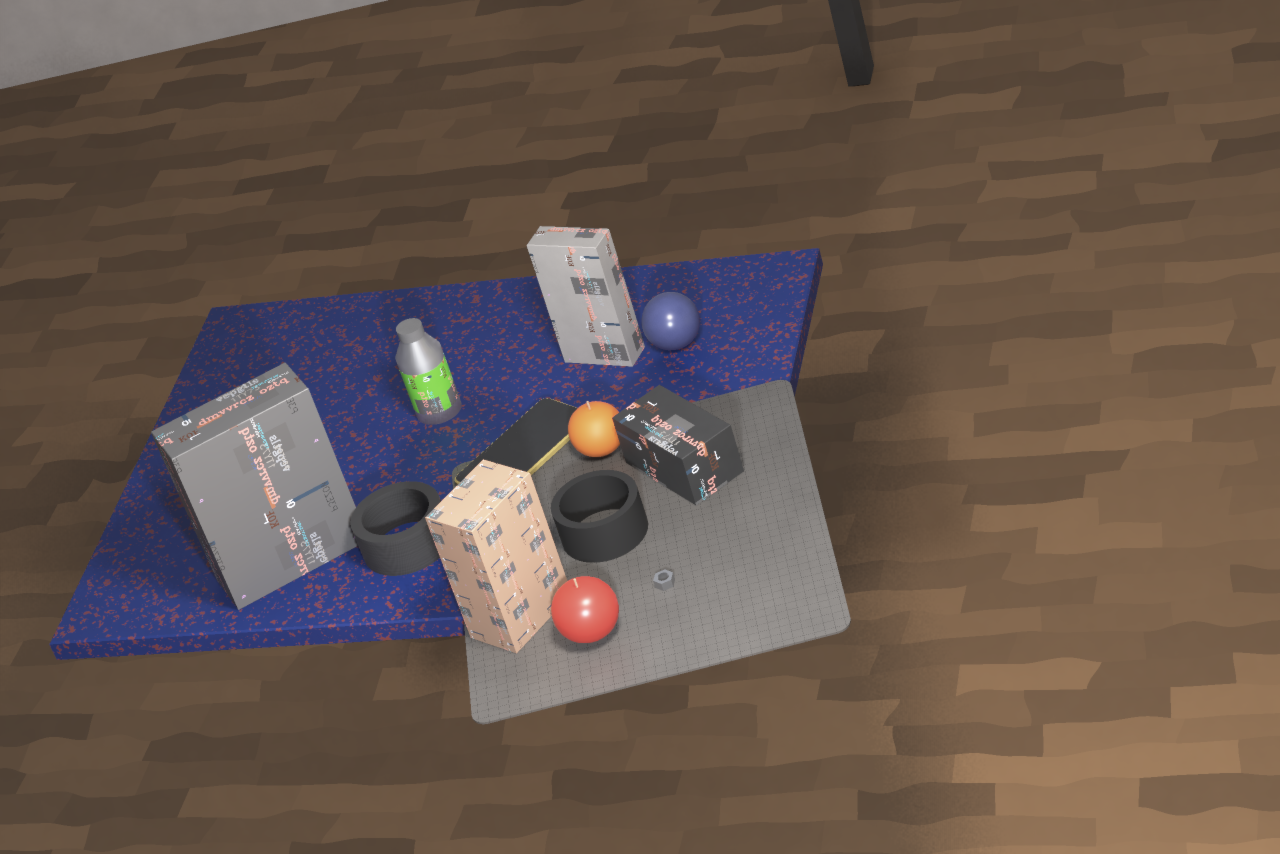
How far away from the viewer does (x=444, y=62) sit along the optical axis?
17.036ft

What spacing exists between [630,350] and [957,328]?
1059mm

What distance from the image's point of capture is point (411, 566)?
119.60 inches

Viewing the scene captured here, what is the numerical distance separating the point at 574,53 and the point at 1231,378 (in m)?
1.619

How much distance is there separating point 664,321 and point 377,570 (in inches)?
17.33

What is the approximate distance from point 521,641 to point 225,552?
357mm

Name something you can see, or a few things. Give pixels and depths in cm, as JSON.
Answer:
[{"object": "bottle", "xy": [426, 374], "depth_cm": 320.4}, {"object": "box", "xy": [678, 444], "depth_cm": 299.1}]

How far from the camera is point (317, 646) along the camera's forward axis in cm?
396.0

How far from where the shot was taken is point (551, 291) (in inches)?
126.45

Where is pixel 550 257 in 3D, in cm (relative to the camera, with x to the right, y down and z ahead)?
(-10.0, -19.0, 317.7)

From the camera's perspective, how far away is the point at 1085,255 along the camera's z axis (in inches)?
166.86

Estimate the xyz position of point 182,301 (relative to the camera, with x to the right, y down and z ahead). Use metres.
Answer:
(-0.770, -0.211, 4.765)

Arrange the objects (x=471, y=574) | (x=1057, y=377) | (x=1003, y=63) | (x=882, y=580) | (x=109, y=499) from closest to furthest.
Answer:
1. (x=471, y=574)
2. (x=882, y=580)
3. (x=1057, y=377)
4. (x=109, y=499)
5. (x=1003, y=63)

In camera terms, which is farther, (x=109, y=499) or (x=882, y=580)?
(x=109, y=499)

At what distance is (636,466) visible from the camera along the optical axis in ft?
10.101

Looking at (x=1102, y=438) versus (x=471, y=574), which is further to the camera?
(x=1102, y=438)

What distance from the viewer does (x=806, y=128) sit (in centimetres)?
470.9

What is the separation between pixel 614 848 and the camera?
11.511ft
